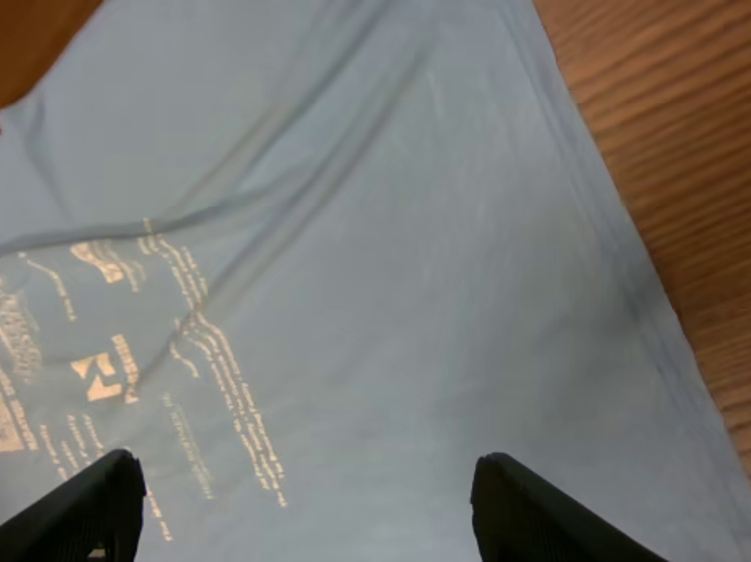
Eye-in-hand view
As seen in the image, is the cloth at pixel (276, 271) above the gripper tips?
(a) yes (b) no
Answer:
(a)
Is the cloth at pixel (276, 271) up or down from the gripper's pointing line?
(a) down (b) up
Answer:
(a)
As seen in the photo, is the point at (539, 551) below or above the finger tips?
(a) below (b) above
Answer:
(a)
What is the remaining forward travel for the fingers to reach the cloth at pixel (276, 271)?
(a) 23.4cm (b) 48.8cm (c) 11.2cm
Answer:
(a)
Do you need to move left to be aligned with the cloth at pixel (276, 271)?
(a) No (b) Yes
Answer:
(b)
